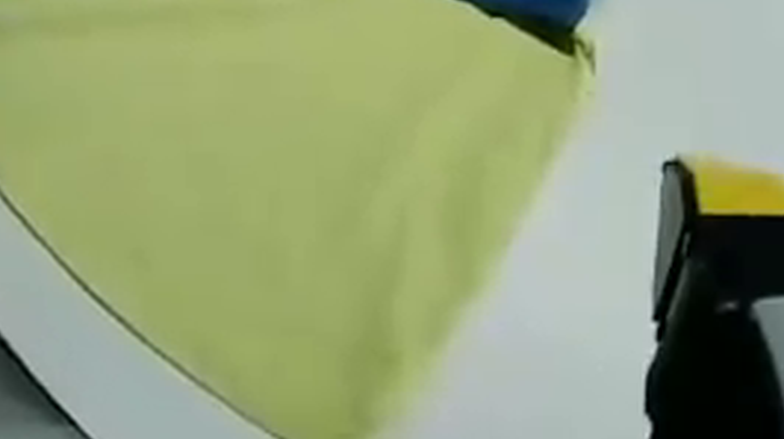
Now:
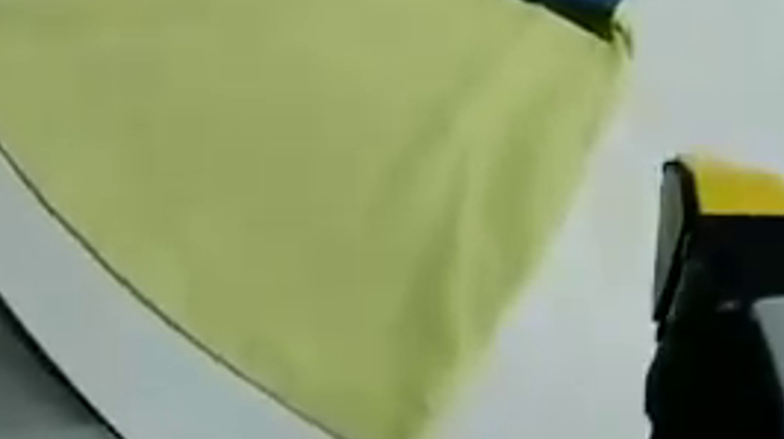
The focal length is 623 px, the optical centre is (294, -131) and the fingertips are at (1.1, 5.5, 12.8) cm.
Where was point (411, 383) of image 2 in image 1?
[356, 395]
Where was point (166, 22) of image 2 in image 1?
[134, 35]
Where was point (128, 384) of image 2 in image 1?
[92, 387]
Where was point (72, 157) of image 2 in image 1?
[43, 168]
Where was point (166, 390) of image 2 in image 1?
[128, 394]
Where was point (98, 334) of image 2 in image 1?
[65, 339]
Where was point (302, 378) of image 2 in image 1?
[253, 386]
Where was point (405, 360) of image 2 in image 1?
[351, 373]
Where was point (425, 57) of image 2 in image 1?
[387, 72]
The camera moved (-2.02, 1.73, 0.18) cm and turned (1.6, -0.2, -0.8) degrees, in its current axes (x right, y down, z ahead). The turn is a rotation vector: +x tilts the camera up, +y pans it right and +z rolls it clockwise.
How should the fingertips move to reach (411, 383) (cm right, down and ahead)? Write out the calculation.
Match in image 1: (356, 395)
Lens distortion: too large to triangulate
Depth by eye ≈ 16.5 cm
Right of the camera ≈ 4.2 cm
Down from the camera ≈ 18.6 cm
From the fingertips = (right, down, depth) - fingertips = (4.2, 18.6, 16.5) - (1.1, 5.5, 12.8) = (3.1, 13.1, 3.7) cm
If I closed now, would that point be between the fingertips? no
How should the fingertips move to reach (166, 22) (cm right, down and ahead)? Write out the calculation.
Match in image 1: (134, 35)
Lens distortion: too large to triangulate
Depth by eye ≈ 33.2 cm
Right of the camera ≈ -7.1 cm
Down from the camera ≈ 8.5 cm
From the fingertips = (right, down, depth) - fingertips = (-7.1, 8.5, 33.2) - (1.1, 5.5, 12.8) = (-8.2, 3.0, 20.4) cm
If I closed now, would that point be between the fingertips? no
